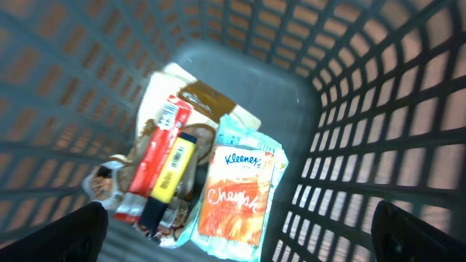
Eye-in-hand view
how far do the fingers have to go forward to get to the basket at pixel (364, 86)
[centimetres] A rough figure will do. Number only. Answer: 17
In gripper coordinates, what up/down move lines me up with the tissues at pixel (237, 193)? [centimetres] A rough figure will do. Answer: 6 down
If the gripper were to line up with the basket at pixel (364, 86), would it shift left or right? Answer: right
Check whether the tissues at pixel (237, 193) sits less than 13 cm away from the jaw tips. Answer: yes
